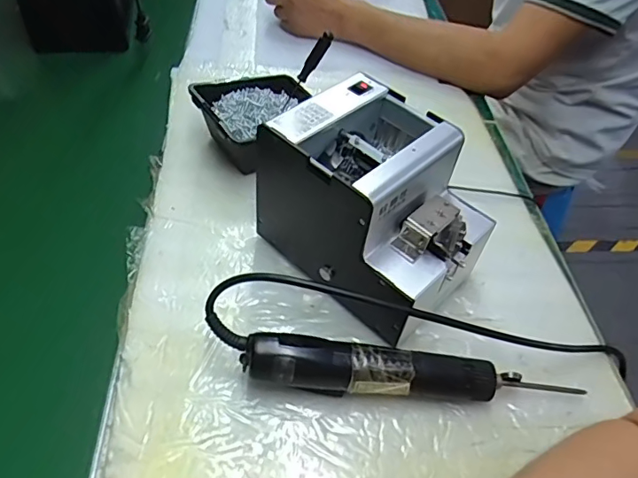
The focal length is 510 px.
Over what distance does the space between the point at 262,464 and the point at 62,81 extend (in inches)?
28.77

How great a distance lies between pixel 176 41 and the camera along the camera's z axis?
82.9cm

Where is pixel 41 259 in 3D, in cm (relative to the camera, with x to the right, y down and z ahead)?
(-36.5, 2.7, 67.4)

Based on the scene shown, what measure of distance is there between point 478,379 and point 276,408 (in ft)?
0.53

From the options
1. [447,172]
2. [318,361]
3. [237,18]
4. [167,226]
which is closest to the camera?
[318,361]

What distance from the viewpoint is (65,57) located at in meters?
0.81

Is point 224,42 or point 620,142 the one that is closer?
point 224,42

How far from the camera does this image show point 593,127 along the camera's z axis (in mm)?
894

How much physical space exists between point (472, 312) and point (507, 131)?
541 millimetres

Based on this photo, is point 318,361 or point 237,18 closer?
point 318,361

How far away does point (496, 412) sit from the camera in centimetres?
41.9

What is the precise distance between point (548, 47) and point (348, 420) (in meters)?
0.60

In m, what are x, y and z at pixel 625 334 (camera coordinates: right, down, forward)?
(0.855, 0.266, 1.433)

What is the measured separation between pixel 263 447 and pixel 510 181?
0.42 meters

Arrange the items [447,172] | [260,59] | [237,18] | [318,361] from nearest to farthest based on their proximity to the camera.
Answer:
[318,361] < [447,172] < [260,59] < [237,18]

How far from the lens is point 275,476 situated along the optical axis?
37.2 cm

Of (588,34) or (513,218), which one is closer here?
(513,218)

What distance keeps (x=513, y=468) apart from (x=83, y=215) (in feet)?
1.87

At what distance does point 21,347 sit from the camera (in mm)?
684

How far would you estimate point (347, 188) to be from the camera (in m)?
0.38

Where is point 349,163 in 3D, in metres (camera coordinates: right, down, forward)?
(0.029, -0.072, 0.490)

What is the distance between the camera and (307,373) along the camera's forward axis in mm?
398

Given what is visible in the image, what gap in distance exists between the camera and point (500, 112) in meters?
0.90
